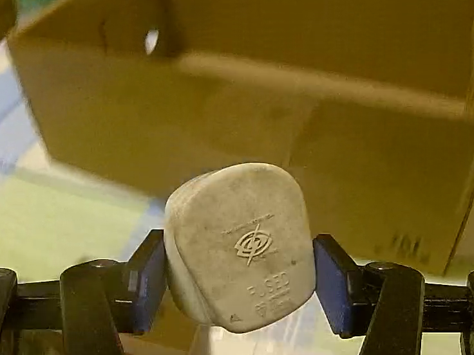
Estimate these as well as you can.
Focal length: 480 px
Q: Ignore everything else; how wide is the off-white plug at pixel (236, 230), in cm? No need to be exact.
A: Roughly 4 centimeters.
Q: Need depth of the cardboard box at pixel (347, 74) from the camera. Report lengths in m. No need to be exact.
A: Roughly 0.47 meters.
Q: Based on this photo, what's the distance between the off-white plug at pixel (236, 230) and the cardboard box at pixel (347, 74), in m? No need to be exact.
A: Roughly 0.37 meters.
